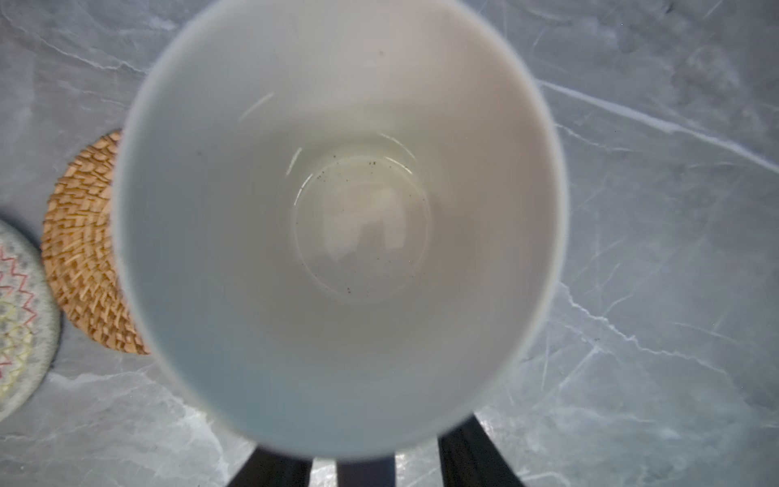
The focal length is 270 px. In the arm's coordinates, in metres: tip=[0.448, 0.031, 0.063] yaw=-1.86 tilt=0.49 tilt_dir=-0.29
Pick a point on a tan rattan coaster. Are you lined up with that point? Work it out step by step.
Tan rattan coaster: pixel (77, 251)
Spot straight below the gripper: (377, 340)
Error right in the image ≈ -0.149 m
Error up in the image ≈ 0.043 m
Image right, in the arm's axes = (cos(yaw), sin(yaw)) = (cos(-1.86), sin(-1.86)) = (-0.285, -0.958)
Image up, in the arm's axes = (-sin(yaw), cos(yaw)) = (0.958, -0.285)
Move = error right × image right + error up × image up = -0.149 × (-0.285, -0.958) + 0.043 × (0.958, -0.285) = (0.084, 0.130) m
Target = tip + move = (0.448, 0.031) + (0.084, 0.130) = (0.532, 0.161) m
Length of the move = √(0.084² + 0.130²) = 0.155 m
Lined up (within 0.02 m)? 0.155 ≥ 0.02, so no
